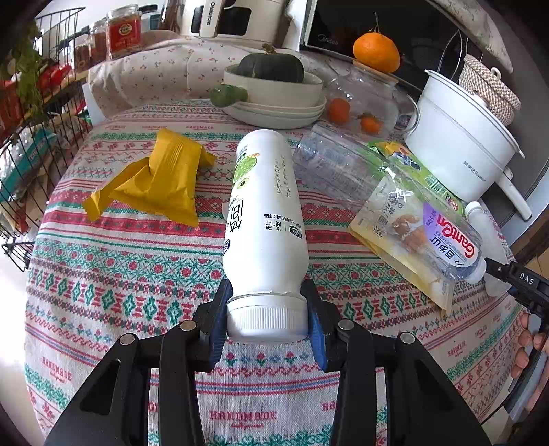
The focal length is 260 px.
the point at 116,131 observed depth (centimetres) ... 23
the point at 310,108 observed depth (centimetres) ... 25
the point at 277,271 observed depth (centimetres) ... 9
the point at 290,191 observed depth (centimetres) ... 12
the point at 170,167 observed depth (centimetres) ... 14
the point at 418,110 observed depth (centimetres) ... 26
